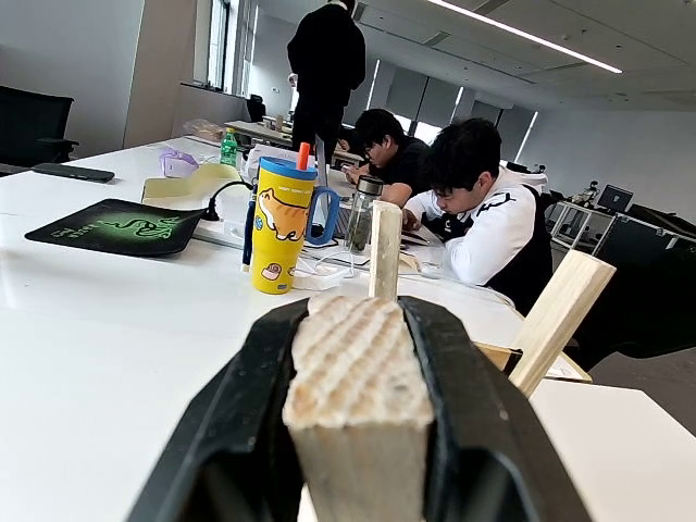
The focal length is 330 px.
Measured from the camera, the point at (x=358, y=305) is 8.1 centimeters away.
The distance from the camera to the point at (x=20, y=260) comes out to 46.8 centimeters.
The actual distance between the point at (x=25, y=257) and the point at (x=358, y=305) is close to 63.0 centimeters.
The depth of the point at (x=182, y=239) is 61.5 centimeters.
